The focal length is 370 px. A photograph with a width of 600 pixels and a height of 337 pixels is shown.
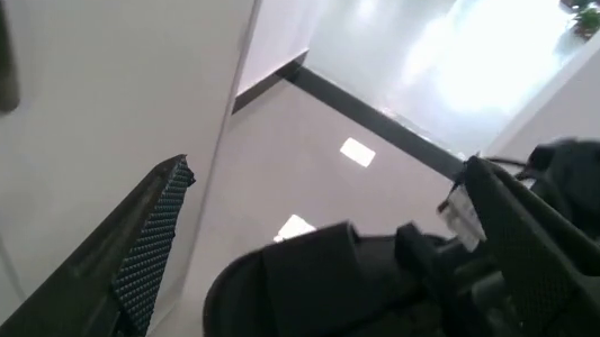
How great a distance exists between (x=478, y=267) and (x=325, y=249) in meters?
0.113

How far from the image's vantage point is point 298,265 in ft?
0.964

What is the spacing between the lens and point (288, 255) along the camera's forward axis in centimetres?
29.9

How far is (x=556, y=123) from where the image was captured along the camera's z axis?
1.124 m

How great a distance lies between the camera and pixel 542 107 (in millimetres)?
1141

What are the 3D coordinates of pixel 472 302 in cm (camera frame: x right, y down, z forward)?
(12.5, 9.8, 26.2)

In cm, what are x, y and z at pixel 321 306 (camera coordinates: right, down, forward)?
(1.6, 10.6, 27.7)

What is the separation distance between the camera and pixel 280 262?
29.7 cm

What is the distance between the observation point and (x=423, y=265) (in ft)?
0.916

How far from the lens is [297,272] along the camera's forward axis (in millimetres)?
291

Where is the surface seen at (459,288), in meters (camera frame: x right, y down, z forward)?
(0.117, 0.088, 0.264)

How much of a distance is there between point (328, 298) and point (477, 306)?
0.356 ft

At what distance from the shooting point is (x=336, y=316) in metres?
0.274

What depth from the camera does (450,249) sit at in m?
0.274
